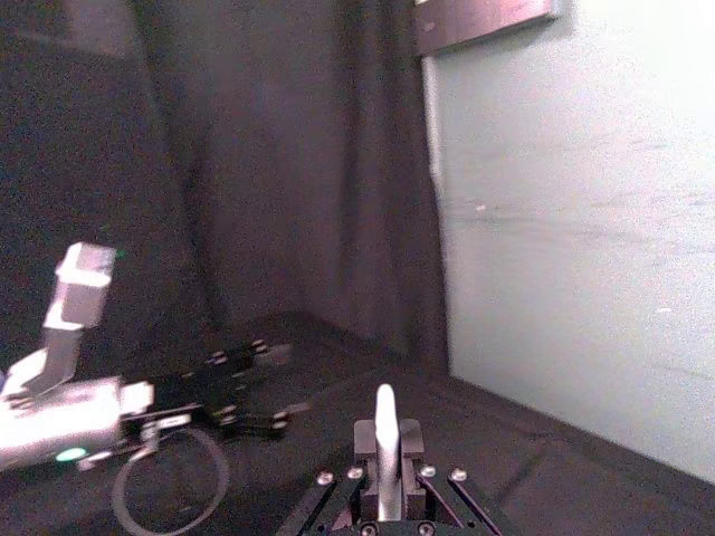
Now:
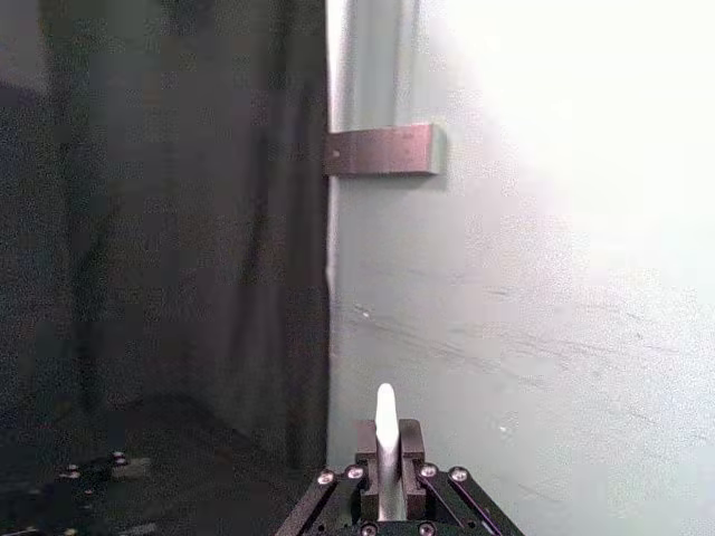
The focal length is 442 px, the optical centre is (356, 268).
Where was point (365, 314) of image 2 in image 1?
[479, 207]
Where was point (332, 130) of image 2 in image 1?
[421, 1]
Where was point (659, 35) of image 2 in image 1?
out of view
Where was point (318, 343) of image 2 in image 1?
[431, 246]
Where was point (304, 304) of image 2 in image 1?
[411, 205]
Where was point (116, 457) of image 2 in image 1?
[256, 345]
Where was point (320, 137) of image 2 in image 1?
[408, 14]
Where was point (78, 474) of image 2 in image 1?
[225, 358]
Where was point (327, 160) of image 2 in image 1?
[420, 37]
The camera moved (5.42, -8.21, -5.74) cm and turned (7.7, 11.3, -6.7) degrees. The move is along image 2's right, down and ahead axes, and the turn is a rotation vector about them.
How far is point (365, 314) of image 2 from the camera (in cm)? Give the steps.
Same point in image 1: (479, 207)
Lens distortion: small
Corrected for the turn = (479, 207) rotated by (-7.7, -11.3, 6.7) degrees = (391, 277)
Parallax in y = 277 - 314 = -37 px
Pixels from centre = 277 - 268 = 9 px
Depth = (focal length * move down - pixels from centre * move ahead) / parallax = (442 * (-8.21) - 9 * (-5.74)) / (-37) = (-3628.82 - (-51.66)) / (-37) = -3577.16 / (-37) = 96.7 cm
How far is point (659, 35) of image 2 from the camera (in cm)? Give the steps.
Same point in image 1: out of view, so can't triangulate
Depth by eye: about 57.7 cm
